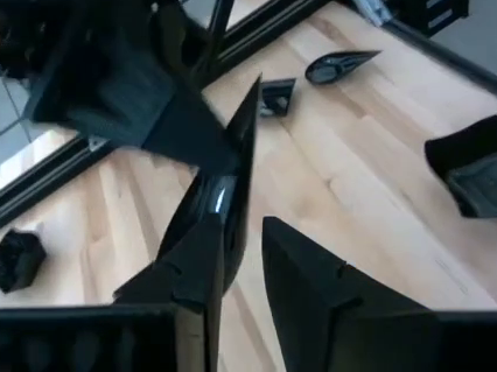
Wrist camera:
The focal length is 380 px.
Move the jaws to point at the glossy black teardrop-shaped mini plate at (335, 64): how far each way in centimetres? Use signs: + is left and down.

(-14.8, -1.3)

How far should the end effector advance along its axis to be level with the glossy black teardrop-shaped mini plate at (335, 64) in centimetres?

39.8

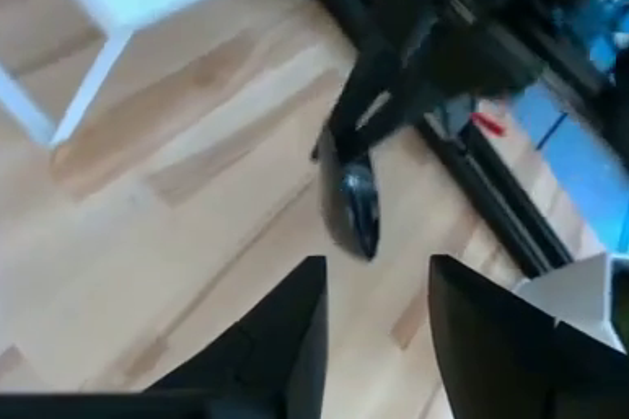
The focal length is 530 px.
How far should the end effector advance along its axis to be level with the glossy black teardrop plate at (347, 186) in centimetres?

9.4

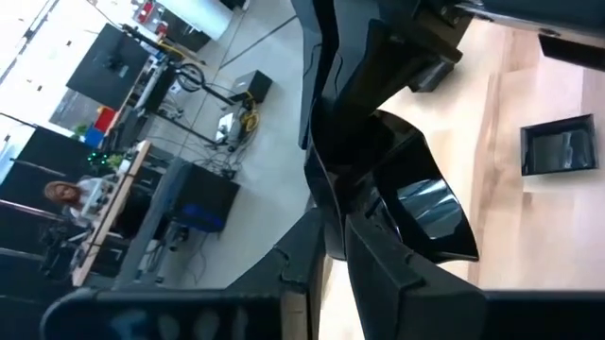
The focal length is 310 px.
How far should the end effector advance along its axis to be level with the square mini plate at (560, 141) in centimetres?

21.8

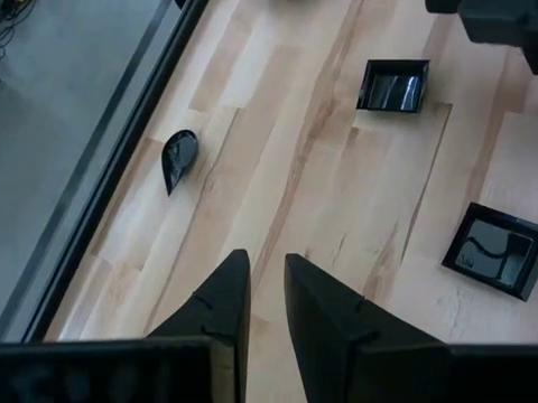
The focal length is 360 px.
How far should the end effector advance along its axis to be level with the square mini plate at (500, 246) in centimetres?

17.0

